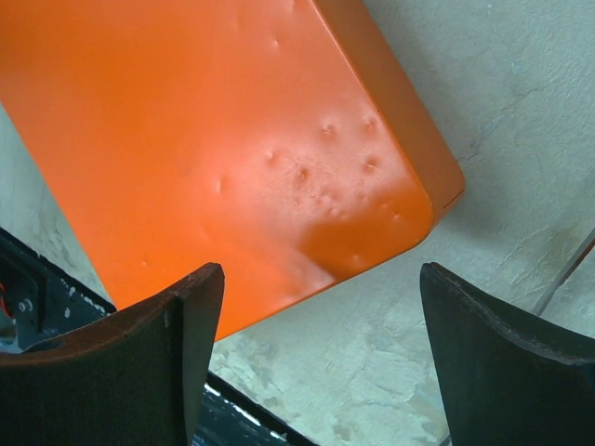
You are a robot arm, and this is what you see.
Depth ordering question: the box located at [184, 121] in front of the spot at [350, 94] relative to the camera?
No

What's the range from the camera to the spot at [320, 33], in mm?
140

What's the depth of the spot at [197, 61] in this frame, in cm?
17.1

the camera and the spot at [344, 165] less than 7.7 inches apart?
Yes

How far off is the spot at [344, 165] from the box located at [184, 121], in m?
0.079

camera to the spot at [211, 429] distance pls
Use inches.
13.0

